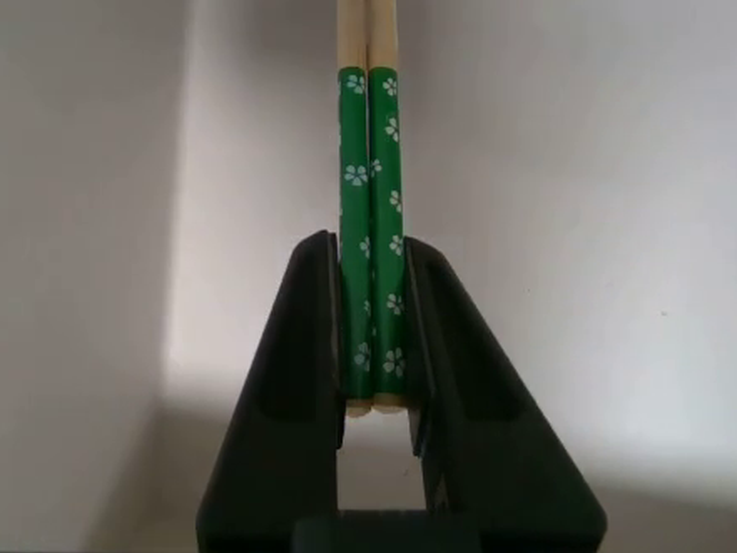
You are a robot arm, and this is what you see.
(1) how much further is pixel (714, 199) than pixel (76, 246) from the cam
I need it in inches. Tell me briefly.
Solution: Something like 3.1 inches.
(2) In this photo, does pixel (724, 288) lie less than 5 inches from the point the shot was taken from? Yes or no?
Solution: no
(3) How much is the distance from pixel (724, 288) to pixel (289, 122), in inches? Tell me briefly.
Solution: Close to 8.2 inches.
(4) Guess how far pixel (193, 293) is from the lens. I need it in inches. Answer in a sentence.
Solution: I'd estimate 10.3 inches.
(5) Give me the depth of pixel (620, 40). I need it in inches. Answer in a sentence.
Solution: It's 9.3 inches away.
